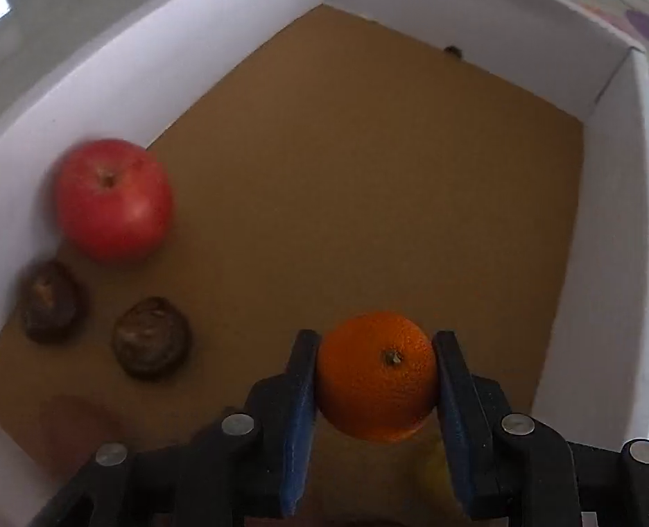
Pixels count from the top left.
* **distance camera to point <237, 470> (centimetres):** 7.4
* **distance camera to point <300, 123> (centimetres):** 28.8
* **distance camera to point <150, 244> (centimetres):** 21.1
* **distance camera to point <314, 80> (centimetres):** 31.1
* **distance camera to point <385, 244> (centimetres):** 25.3
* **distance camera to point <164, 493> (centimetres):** 7.0
